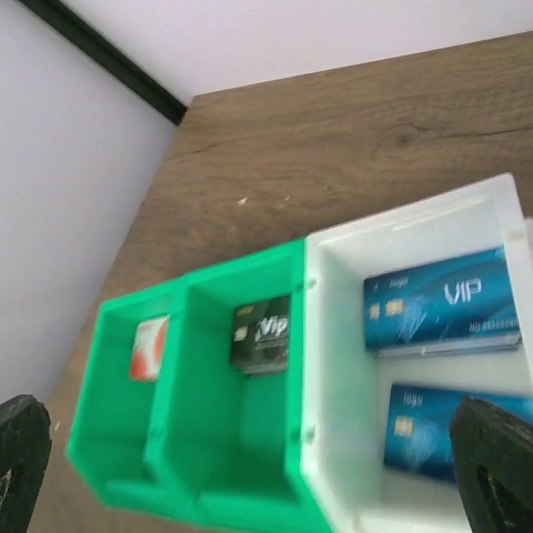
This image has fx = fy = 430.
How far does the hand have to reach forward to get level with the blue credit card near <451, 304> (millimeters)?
160 millimeters

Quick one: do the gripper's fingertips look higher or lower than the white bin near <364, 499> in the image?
higher

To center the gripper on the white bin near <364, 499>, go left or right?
right

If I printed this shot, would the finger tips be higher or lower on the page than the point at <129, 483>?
higher

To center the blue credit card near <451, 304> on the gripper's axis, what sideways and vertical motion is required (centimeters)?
12.4 centimeters to the right / 6.2 centimeters down

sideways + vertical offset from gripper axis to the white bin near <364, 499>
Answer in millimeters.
66 millimeters to the right / 152 millimeters down

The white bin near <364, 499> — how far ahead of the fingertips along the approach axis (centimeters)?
9.4 centimeters

